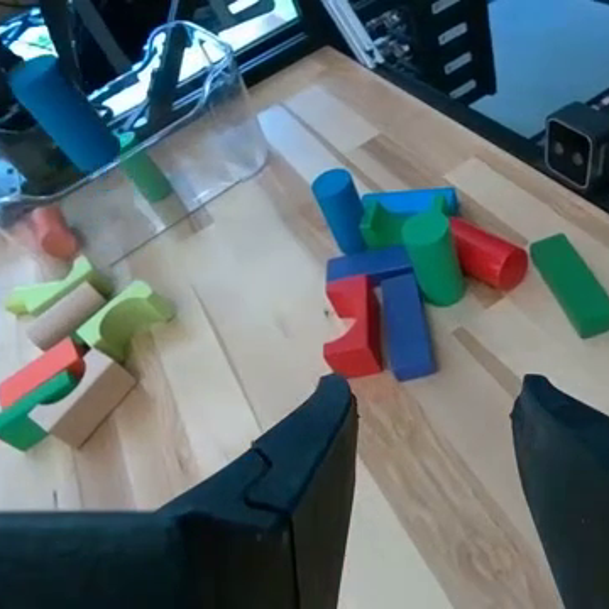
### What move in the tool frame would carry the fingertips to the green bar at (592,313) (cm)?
The gripper should go 11.0cm to the right, 5.4cm down and 19.8cm forward.

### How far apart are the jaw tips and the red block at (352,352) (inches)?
It measures 8.7in.

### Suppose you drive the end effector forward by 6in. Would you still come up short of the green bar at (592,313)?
yes

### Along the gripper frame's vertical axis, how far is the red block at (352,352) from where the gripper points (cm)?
It's 8.1cm down in the gripper's frame.

